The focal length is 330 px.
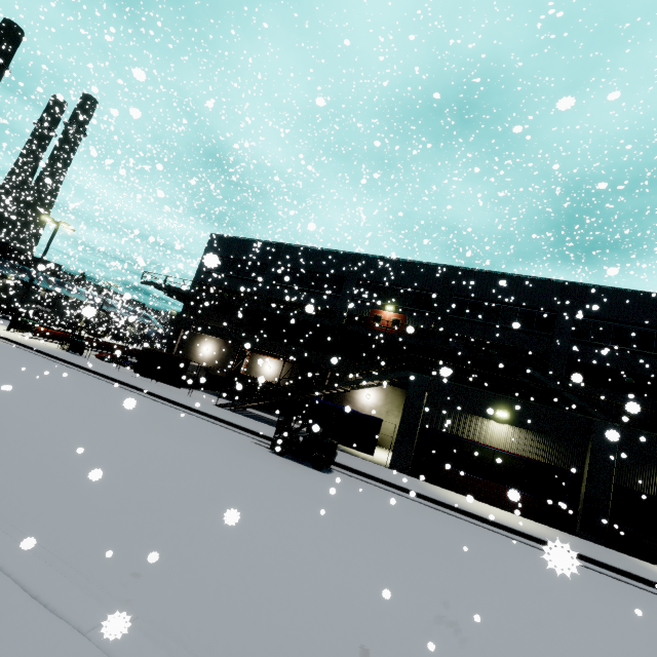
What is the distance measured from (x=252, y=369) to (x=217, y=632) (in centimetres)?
2605

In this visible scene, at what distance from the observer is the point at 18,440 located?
7.57 metres

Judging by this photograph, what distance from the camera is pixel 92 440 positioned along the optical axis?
352 inches

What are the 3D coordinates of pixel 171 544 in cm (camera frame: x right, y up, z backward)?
(-256, -353, -537)

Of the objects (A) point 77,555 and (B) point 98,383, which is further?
(B) point 98,383

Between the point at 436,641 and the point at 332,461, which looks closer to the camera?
the point at 436,641

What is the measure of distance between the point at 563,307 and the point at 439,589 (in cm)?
2296

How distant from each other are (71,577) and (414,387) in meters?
15.1

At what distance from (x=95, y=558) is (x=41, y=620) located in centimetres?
156

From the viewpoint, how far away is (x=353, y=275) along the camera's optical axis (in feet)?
93.7

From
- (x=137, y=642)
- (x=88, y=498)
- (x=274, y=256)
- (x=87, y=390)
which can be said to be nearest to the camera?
(x=137, y=642)

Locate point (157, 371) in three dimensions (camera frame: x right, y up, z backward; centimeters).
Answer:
(-1129, -281, -2170)

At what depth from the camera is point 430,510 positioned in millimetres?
11906

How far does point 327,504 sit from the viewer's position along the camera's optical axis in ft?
30.8

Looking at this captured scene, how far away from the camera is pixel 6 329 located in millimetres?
26875

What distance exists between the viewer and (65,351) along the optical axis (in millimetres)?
24625

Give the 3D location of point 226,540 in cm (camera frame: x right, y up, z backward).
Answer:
(-185, -385, -596)

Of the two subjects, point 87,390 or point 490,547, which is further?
point 87,390

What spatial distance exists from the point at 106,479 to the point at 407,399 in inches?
525

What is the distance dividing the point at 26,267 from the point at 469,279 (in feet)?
223

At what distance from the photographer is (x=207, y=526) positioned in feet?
20.5

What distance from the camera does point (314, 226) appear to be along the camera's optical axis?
5641mm

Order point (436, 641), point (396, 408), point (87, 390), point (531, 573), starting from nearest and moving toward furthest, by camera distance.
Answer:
point (436, 641) < point (531, 573) < point (87, 390) < point (396, 408)
